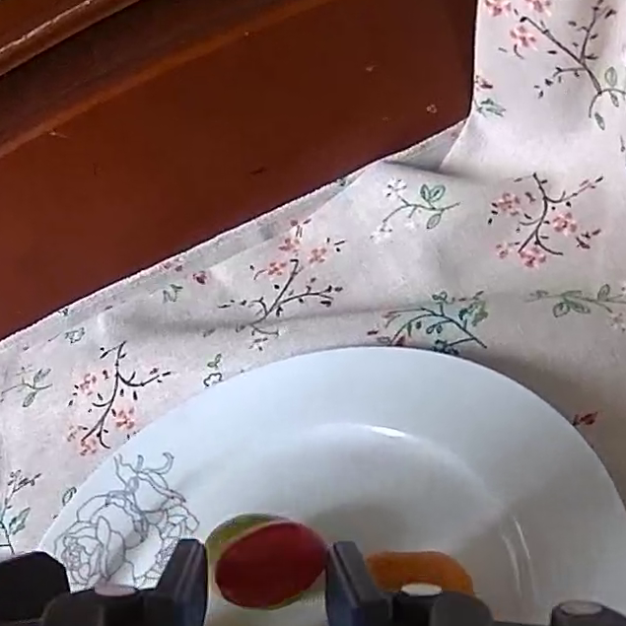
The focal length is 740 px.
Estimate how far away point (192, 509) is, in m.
0.26
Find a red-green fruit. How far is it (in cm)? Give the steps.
Position in the image: (269, 562)
Edges: (262, 609), (267, 515)
Size in the image = √((267 - 262)² + (609 - 515)²) = 94 px
True size ≈ 2.8 cm
Distance = focal length × true size / size in the image = 740 × 2.8 / 94 = 22.0 cm
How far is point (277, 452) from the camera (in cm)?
26.2
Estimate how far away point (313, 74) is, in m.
0.30
